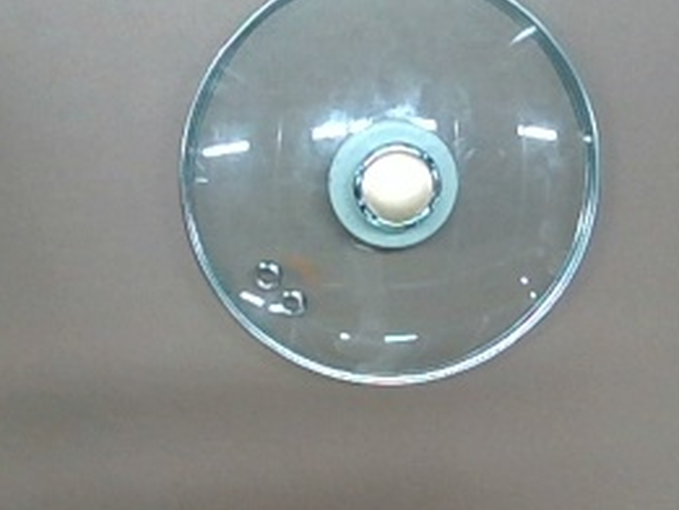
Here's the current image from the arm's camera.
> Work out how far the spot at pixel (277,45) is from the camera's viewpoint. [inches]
The camera is 22.6 inches from the spot at pixel (277,45).
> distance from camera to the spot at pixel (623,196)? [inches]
Close to 23.3 inches.
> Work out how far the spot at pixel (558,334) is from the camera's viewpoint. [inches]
It's about 23.6 inches away.
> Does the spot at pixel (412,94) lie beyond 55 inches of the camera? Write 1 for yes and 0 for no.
0
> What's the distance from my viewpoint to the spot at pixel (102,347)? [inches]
That's 23.2 inches.
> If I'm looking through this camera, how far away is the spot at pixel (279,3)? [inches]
Depth: 22.5 inches.
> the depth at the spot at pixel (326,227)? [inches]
Estimated at 23.1 inches.
